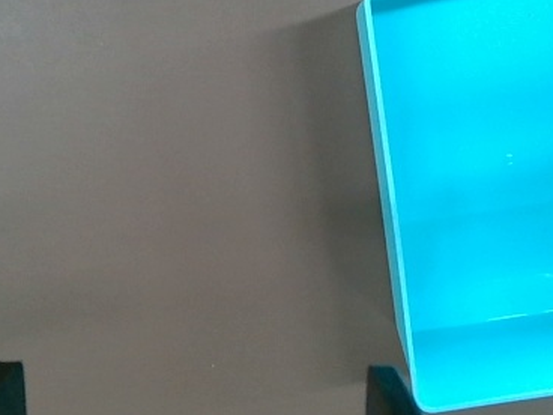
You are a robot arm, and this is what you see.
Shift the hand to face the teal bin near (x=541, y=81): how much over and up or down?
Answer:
Right 264 millimetres, up 94 millimetres
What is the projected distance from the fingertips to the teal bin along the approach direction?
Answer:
325 millimetres
